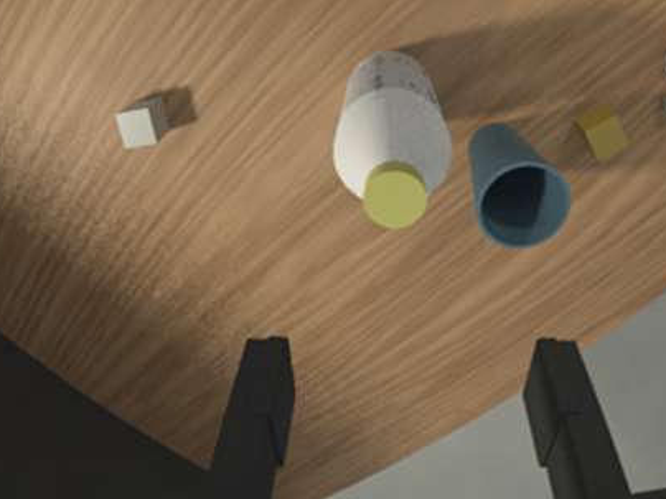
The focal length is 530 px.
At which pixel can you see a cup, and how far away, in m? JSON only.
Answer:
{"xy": [518, 193], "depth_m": 0.399}

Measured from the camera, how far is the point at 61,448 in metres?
0.576

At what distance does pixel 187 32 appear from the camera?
393 millimetres

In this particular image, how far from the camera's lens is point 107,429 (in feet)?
2.118

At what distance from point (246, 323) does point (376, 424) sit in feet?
0.698

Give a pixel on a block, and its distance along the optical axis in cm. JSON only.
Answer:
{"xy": [600, 132], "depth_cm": 37.7}

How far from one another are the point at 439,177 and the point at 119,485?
579 millimetres

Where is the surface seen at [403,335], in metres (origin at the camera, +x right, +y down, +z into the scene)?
(0.073, 0.090, 0.544)

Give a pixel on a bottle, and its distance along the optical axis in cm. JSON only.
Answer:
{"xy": [391, 139], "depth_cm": 26.3}

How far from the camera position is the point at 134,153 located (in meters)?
0.456

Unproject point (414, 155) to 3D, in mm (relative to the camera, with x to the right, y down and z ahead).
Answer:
(41, -47, 260)

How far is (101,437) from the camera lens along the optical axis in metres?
0.630

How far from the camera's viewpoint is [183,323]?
1.841 feet

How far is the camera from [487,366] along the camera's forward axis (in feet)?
1.841

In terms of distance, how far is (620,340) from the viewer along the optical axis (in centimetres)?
139.8
